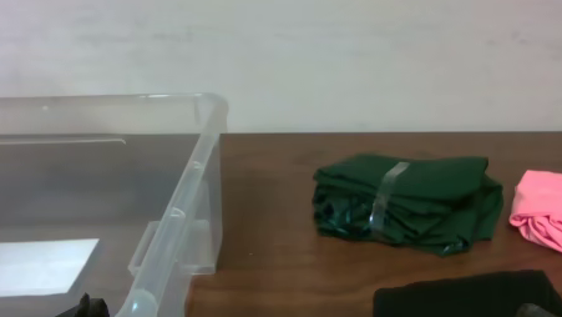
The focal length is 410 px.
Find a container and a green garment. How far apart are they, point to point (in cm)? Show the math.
Container: at (49, 171), depth: about 37.1 cm
Green garment: at (445, 196), depth: about 36.9 cm
Gap across the image: about 36.6 cm
Depth gap = 37.1 - 36.9 = 0.2 cm
Straight-line distance = sqrt(gap across the image^2 + depth gap^2) = sqrt(36.6^2 + 0.2^2) = 36.6 cm
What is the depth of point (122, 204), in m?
0.390
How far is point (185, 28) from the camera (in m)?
0.550
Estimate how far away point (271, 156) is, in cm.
54.9
